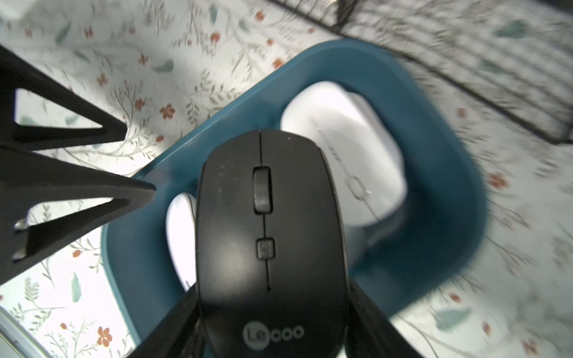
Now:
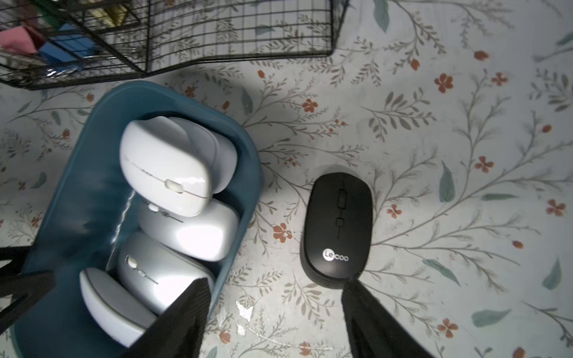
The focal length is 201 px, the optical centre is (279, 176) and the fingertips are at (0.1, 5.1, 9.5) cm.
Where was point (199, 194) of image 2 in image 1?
[376, 214]
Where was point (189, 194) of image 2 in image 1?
[366, 207]
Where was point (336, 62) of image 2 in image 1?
[554, 156]
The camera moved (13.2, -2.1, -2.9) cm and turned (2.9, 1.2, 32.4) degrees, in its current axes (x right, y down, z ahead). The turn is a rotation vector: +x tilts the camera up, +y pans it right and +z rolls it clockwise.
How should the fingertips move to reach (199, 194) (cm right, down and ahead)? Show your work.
Same point in image 1: (376, 214)
Lens distortion: small
With the camera's turn undone = (376, 214) rotated by (-2.9, -1.2, -32.4) degrees = (379, 167)
Parallax in x = 379 - 199 = 180 px
Pixels from centre = 379 - 279 = 100 px
Depth = (focal length * move right - pixels from centre * move ahead) / parallax = (201 * 13.2 - 100 * (-2.9)) / 180 = (2653.2 - (-290)) / 180 = 2943.2 / 180 = 16.4 cm
Right of the camera = (x - centre x) * depth / focal length = (199 - 279) * 16.4 / 201 = -6.5 cm
Down from the camera = (y - centre y) * depth / focal length = (194 - 176) * 16.4 / 201 = 1.5 cm
Offset = (right, down, depth) - fingertips = (-6.5, 1.5, 16.4) - (0.1, 5.1, 9.5) = (-6.6, -3.6, 6.9) cm
Would the fingertips close on that exact spot? no
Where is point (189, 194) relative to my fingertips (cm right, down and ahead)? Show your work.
Same point in image 1: (366, 207)
Lens distortion: small
With the camera's turn undone = (366, 207) rotated by (-2.9, -1.2, -32.4) degrees = (367, 166)
Parallax in x = 367 - 189 = 178 px
Pixels from centre = 367 - 279 = 88 px
Depth = (focal length * move right - pixels from centre * move ahead) / parallax = (201 * 13.2 - 88 * (-2.9)) / 178 = (2653.2 - (-255.2)) / 178 = 2908.4 / 178 = 16.3 cm
Right of the camera = (x - centre x) * depth / focal length = (189 - 279) * 16.3 / 201 = -7.3 cm
Down from the camera = (y - centre y) * depth / focal length = (194 - 176) * 16.3 / 201 = 1.5 cm
Offset = (right, down, depth) - fingertips = (-7.3, 1.5, 16.3) - (0.1, 5.1, 9.5) = (-7.4, -3.6, 6.8) cm
Would the fingertips close on that exact spot? no
